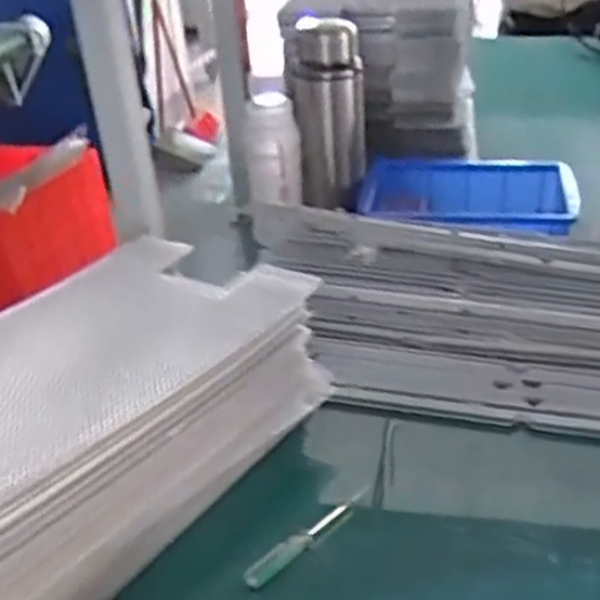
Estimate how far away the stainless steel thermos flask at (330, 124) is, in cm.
98.1
